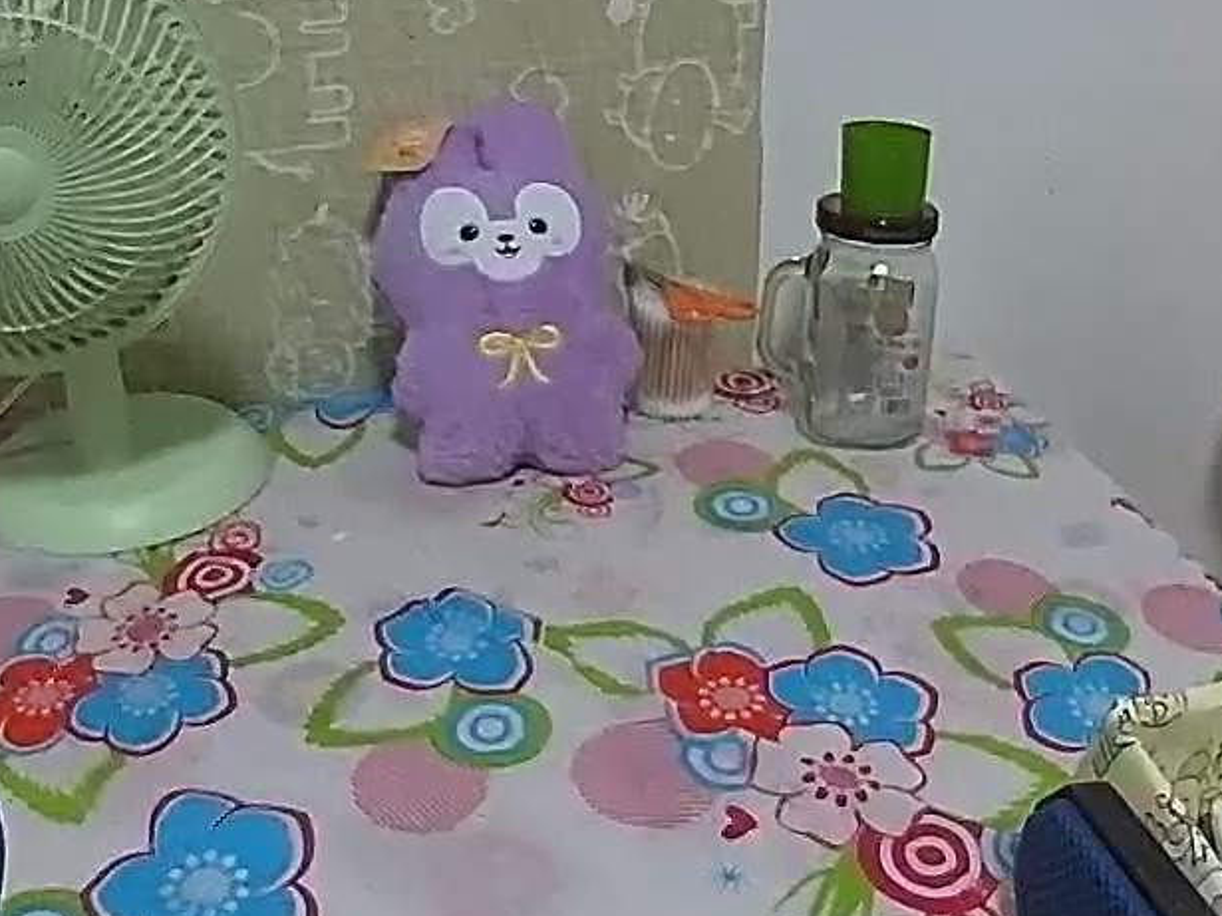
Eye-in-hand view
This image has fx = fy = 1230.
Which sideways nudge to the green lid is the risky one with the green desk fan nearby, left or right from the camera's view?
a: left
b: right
a
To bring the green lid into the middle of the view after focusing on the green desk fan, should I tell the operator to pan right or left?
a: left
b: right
b
